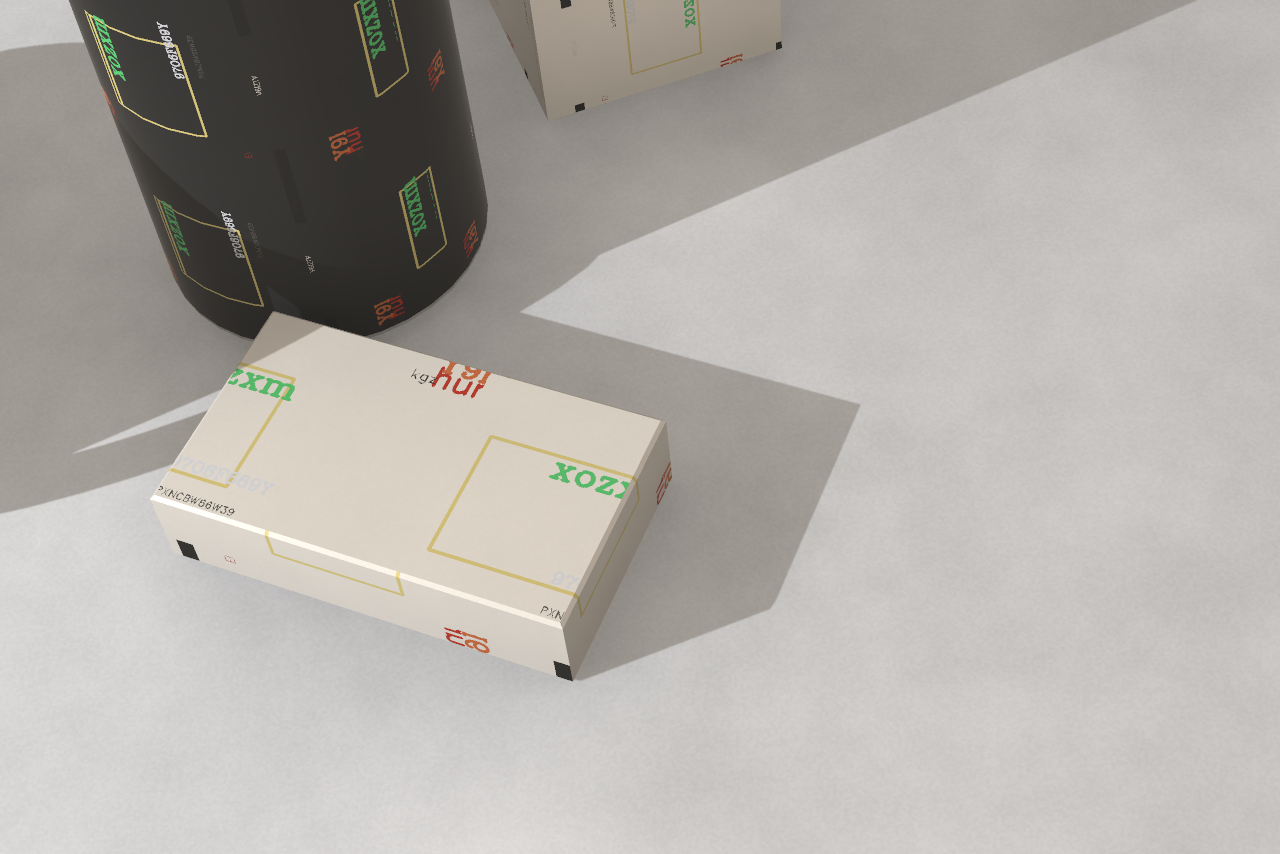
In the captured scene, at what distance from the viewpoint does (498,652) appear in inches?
16.36

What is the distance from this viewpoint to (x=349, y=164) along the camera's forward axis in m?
0.426

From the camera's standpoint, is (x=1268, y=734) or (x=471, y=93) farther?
(x=471, y=93)

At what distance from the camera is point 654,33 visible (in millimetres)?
498

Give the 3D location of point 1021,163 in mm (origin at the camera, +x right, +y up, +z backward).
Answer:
(88, 61, -488)

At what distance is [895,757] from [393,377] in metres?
0.128

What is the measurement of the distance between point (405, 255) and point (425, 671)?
0.092m

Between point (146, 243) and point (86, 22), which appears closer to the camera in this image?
point (86, 22)

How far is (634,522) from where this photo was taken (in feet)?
1.389

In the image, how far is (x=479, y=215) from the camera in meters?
0.476

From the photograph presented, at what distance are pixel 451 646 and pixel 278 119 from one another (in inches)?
4.28

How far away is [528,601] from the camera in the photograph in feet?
1.315

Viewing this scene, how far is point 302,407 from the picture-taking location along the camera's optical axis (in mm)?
434

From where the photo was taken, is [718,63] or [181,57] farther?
[718,63]

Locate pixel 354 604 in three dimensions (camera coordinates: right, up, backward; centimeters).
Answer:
(-5.7, -3.6, -42.4)

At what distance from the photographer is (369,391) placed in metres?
0.435
